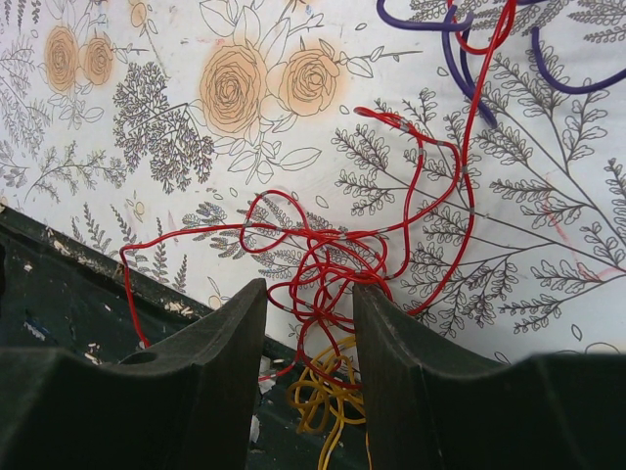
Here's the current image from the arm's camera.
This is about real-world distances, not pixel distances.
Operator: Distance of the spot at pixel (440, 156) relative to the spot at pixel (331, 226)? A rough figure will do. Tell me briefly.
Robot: They're about 2 inches apart.
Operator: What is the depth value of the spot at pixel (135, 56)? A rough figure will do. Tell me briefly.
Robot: 8 inches, roughly.
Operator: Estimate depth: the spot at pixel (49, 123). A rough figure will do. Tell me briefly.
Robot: I'd say 10 inches.
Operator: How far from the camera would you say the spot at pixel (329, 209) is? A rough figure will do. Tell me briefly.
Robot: I'd say 6 inches.
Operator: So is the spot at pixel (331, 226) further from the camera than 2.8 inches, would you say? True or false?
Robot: True.
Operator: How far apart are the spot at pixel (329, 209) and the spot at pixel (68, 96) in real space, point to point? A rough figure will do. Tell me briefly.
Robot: Estimated: 8 inches.
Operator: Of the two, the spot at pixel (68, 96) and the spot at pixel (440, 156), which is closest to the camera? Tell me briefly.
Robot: The spot at pixel (440, 156) sits closer.
